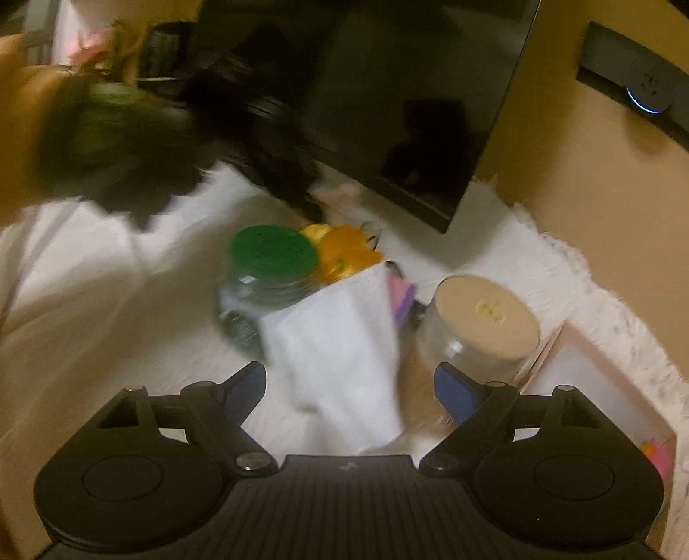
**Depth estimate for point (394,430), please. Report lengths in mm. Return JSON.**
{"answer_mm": 189}

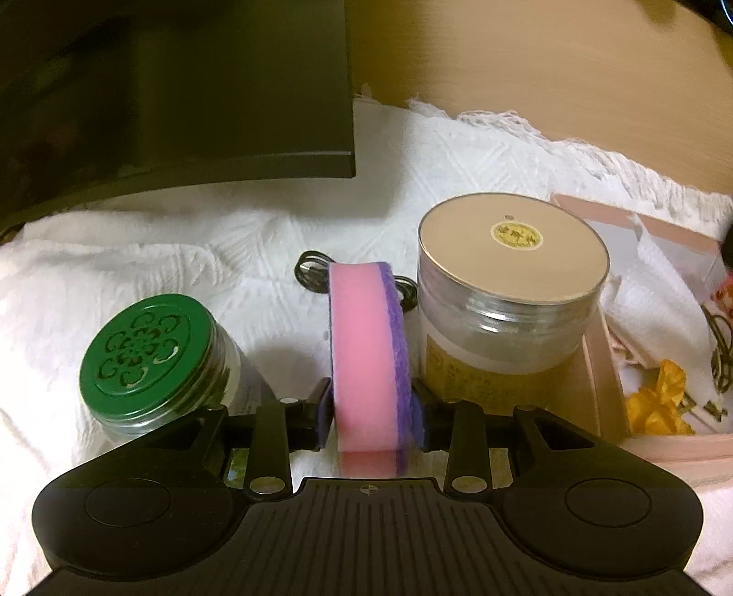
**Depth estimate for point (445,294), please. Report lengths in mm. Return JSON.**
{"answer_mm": 109}

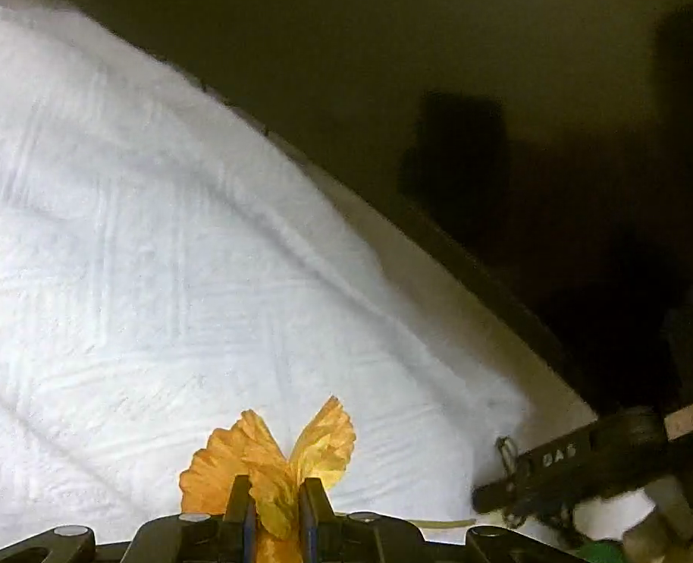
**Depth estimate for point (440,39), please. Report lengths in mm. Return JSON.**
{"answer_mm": 327}

